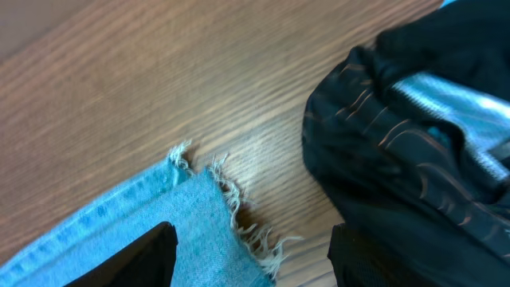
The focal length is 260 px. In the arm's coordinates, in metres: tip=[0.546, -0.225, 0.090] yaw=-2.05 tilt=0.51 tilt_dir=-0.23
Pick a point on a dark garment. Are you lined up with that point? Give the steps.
Dark garment: pixel (420, 202)
Going straight down, the gripper lands at: (271, 198)
Offset right in the picture ≈ 0.094 m
Offset up in the picture ≈ 0.004 m
Picture right, in the arm's axes = (cos(yaw), sin(yaw)) = (cos(-2.05), sin(-2.05)) = (-0.461, -0.887)
Picture up, in the arm's axes = (-sin(yaw), cos(yaw)) = (0.887, -0.461)
Move = offset right · picture right + offset up · picture up = 0.094 · (-0.461, -0.887) + 0.004 · (0.887, -0.461) = (-0.040, -0.085) m
Target = tip + move = (0.546, -0.225) + (-0.040, -0.085) = (0.506, -0.310) m
Length of the move = √((-0.040)² + (-0.085)²) = 0.094 m
Lined up (within 0.02 m)? 0.094 ≥ 0.02, so no
